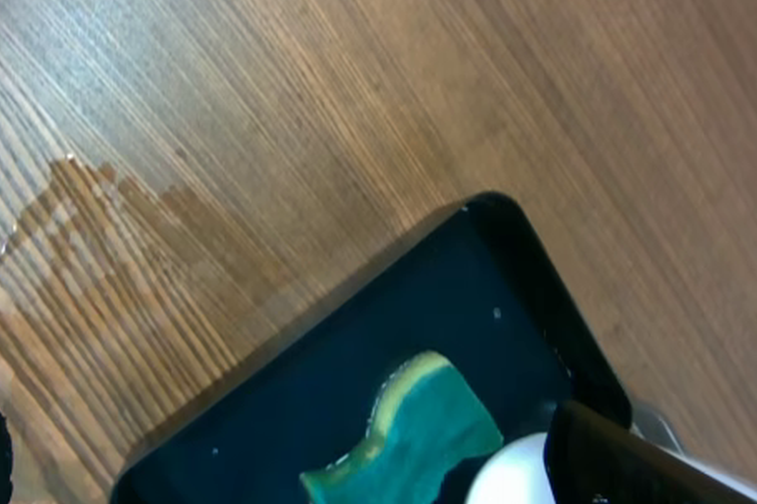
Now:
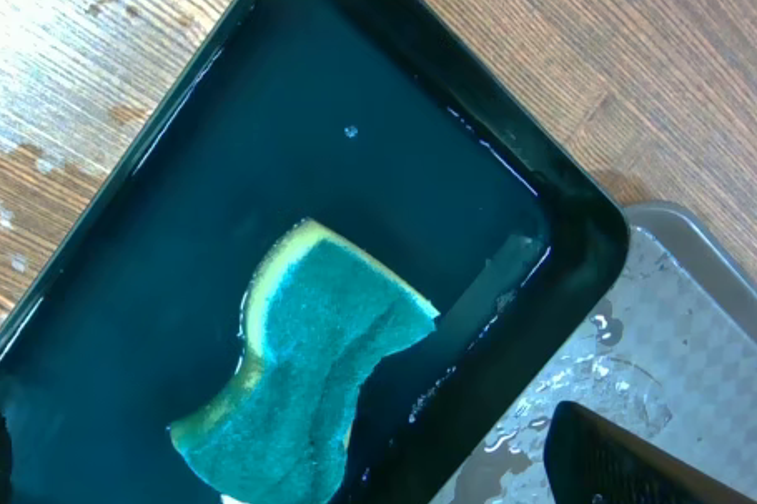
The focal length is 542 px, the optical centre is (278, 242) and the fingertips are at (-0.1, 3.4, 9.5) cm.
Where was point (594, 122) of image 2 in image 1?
[609, 340]
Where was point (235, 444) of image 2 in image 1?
[354, 497]
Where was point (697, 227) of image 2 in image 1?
[671, 432]
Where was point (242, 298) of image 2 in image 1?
[378, 391]
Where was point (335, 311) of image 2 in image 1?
[445, 415]
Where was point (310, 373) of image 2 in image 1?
[418, 456]
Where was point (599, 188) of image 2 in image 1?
[619, 379]
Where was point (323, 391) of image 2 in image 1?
[419, 473]
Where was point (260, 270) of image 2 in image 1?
[398, 374]
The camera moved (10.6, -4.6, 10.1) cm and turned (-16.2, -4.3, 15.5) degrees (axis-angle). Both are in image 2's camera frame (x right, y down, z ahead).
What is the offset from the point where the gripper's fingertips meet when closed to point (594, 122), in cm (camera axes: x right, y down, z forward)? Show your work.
Match in image 1: (609, 340)
Lens distortion: small
Corrected for the turn = (609, 340) rotated by (16.2, 4.3, -15.5) degrees = (666, 84)
Parallax in x = 666 - 594 = 72 px
Pixels from centre = 666 - 278 = 388 px
Depth = (focal length * move right - pixels from centre * move ahead) / parallax = (542 * 10.6 - 388 * 10.1) / 72 = (5745.2 - 3918.8) / 72 = 1826.4 / 72 = 25.4 cm
Right of the camera: about 15.0 cm
Down from the camera: about -5.7 cm
Offset = (right, down, depth) - fingertips = (15.0, -5.7, 25.4) - (-0.1, 3.4, 9.5) = (15.1, -9.1, 15.9) cm
Between the fingers? no
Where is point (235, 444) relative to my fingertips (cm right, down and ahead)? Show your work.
Match in image 1: (354, 497)
Lens distortion: small
Corrected for the turn = (354, 497) rotated by (16.2, 4.3, -15.5) degrees = (430, 300)
Parallax in x = 430 - 235 = 195 px
Pixels from centre = 430 - 278 = 152 px
Depth = (focal length * move right - pixels from centre * move ahead) / parallax = (542 * 10.6 - 152 * 10.1) / 195 = (5745.2 - 1535.2) / 195 = 4210 / 195 = 21.6 cm
Right of the camera = (x - centre x) * depth / focal length = (235 - 278) * 21.6 / 542 = -1.7 cm
Down from the camera = (y - centre y) * depth / focal length = (444 - 242) * 21.6 / 542 = 8.1 cm
Offset = (right, down, depth) - fingertips = (-1.7, 8.1, 21.6) - (-0.1, 3.4, 9.5) = (-1.6, 4.7, 12.1) cm
Between the fingers? no
